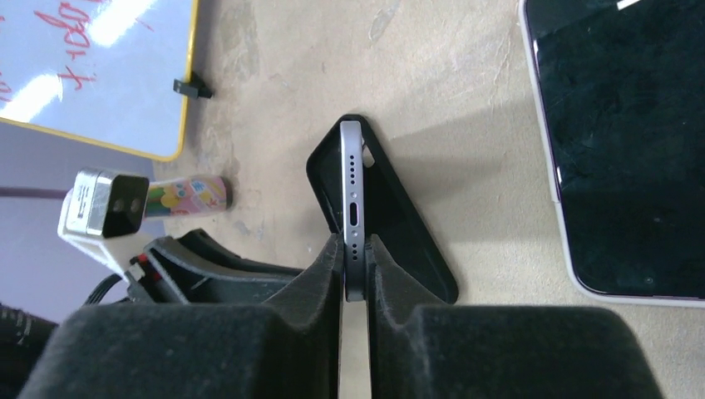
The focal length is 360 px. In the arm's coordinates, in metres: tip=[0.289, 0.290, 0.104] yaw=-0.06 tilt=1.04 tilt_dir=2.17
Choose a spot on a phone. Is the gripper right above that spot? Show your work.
Phone: pixel (351, 128)
Where the gripper would land: (470, 215)
Error right in the image: about 0.008 m, ignoring height (the point only appears left of the landing spot because of the viewpoint)
Error up in the image: about 0.045 m
Image right, in the arm's axes = (cos(yaw), sin(yaw)) = (cos(-0.06), sin(-0.06)) = (0.998, -0.060)
Image up, in the arm's axes = (-sin(yaw), cos(yaw)) = (0.060, 0.998)
Move = error right * image right + error up * image up = 0.008 * (0.998, -0.060) + 0.045 * (0.060, 0.998) = (0.011, 0.044) m
New position = tip + move = (0.289, 0.290) + (0.011, 0.044) = (0.300, 0.334) m
Distance to move = sqrt(0.011^2 + 0.044^2) = 0.045 m
Lined up (within 0.02 m)? 0.045 >= 0.02, so no
